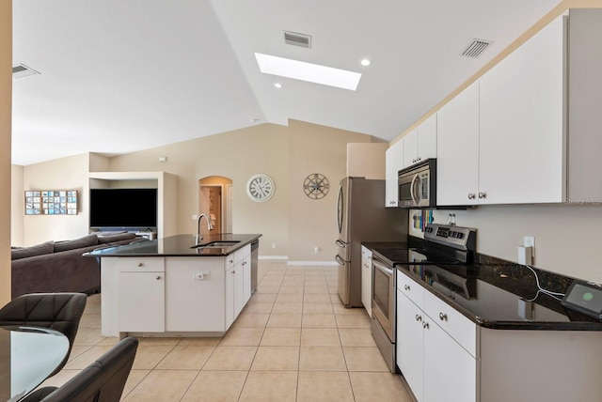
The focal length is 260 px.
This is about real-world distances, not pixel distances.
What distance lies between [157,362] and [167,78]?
3886mm

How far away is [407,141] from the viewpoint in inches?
101

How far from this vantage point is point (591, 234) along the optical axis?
1233mm

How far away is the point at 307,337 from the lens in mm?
2668

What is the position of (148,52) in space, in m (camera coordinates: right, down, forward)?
(-2.00, -1.95, 3.45)

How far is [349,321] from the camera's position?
120 inches

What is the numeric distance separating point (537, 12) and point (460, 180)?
1368 mm

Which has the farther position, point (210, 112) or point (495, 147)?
point (210, 112)

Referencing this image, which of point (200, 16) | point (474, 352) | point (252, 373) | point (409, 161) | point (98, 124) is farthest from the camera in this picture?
point (98, 124)

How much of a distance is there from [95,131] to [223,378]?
5999mm

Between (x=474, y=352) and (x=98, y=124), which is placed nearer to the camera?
(x=474, y=352)

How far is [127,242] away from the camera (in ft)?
14.8

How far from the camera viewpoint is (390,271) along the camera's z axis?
2035 millimetres

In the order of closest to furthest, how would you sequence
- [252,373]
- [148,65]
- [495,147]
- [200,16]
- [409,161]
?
[495,147], [252,373], [409,161], [200,16], [148,65]

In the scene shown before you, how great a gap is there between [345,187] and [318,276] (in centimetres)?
224

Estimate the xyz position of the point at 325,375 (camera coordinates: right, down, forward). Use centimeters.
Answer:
(20, 137, 207)

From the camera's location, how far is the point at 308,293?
13.3ft

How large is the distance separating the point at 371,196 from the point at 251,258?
6.14 feet

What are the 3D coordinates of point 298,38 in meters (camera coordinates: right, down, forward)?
(-0.03, -1.89, 3.06)

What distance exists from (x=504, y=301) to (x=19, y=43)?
512 cm

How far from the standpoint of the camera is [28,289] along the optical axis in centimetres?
308

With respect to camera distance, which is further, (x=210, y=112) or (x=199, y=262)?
(x=210, y=112)

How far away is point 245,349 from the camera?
2.43 metres
